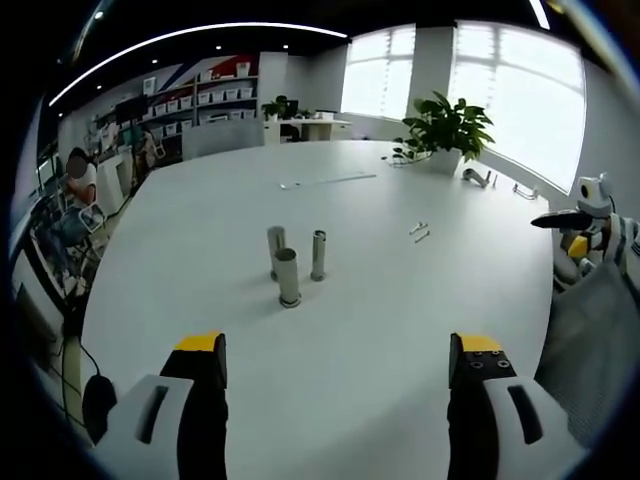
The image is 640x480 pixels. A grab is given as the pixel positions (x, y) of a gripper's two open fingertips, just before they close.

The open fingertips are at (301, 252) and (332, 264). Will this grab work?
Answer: Yes

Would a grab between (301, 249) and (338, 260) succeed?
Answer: Yes

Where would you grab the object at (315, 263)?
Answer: [[297, 249], [340, 264]]

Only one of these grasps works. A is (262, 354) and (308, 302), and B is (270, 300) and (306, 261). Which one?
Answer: B

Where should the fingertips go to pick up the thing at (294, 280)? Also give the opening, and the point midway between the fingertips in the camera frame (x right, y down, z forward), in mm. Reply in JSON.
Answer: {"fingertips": [[265, 280], [308, 277]], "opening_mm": 43, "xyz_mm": [-46, 34, 203]}

